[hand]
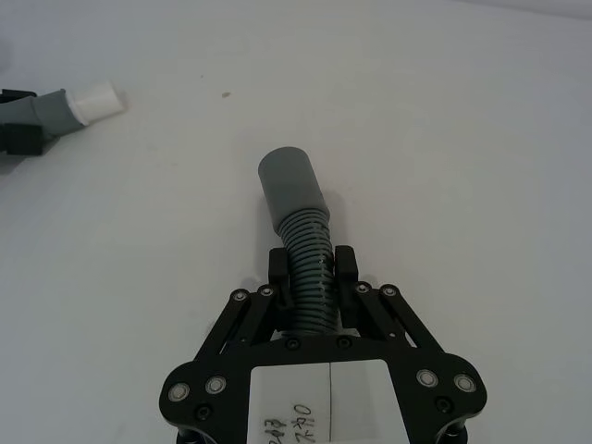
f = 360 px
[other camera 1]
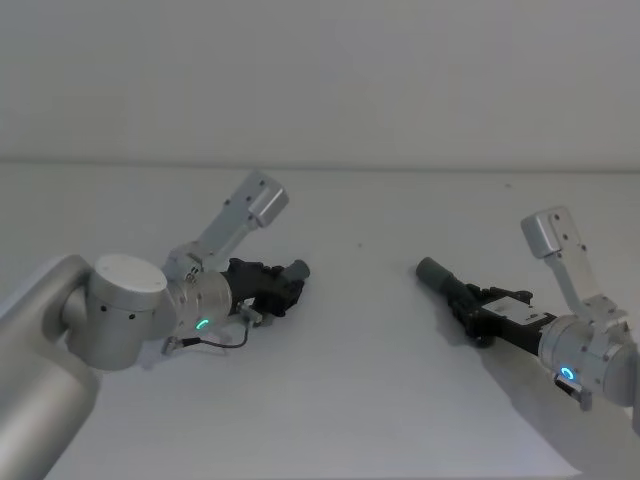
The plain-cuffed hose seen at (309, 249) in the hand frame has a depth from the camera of 6.4 in.
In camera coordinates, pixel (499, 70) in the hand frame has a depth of 8.6 in.
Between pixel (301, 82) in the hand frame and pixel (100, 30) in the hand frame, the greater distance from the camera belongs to pixel (100, 30) in the hand frame.
